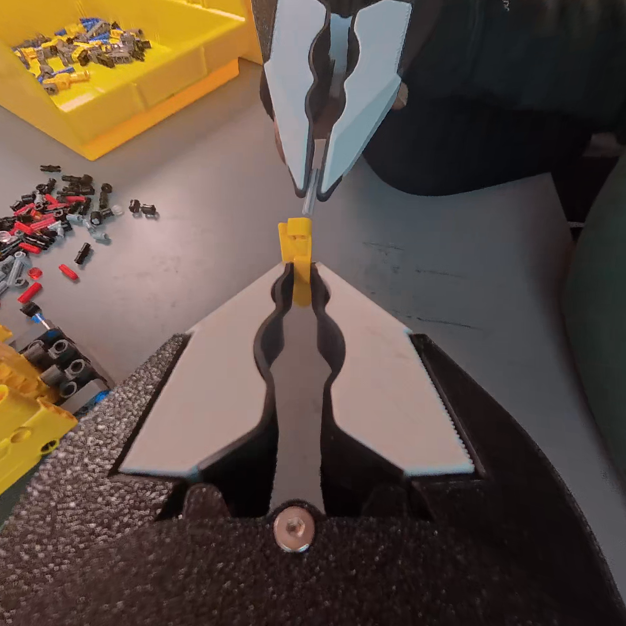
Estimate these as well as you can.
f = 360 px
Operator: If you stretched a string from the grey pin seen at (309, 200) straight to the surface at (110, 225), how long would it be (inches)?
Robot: 7.3 in
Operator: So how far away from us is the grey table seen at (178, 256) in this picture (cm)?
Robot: 24.5 cm
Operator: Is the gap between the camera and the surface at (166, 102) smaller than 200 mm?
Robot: Nope
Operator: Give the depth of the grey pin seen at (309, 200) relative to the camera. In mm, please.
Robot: 156 mm
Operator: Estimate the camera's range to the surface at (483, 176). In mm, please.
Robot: 269 mm
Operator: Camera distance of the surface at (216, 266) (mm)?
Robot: 240 mm
